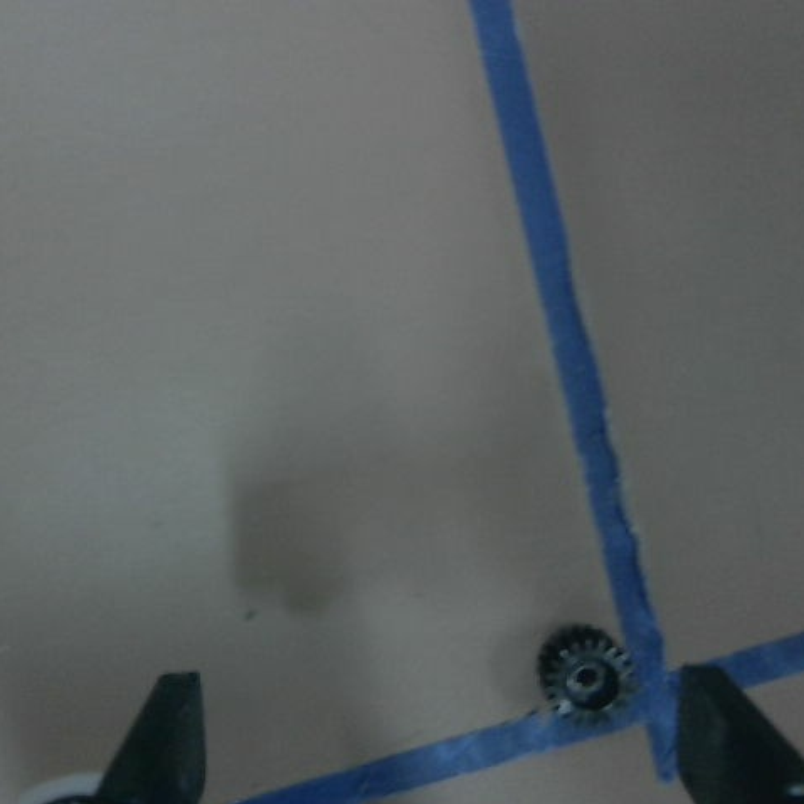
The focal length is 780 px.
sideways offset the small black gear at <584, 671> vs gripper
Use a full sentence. The arm's lateral step to align the jaws with the small black gear at <584, 671> is 3.9 cm to the right.
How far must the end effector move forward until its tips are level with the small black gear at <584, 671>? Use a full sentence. In the gripper's forward direction, the gap from the tips to the small black gear at <584, 671> measures 3.2 cm.
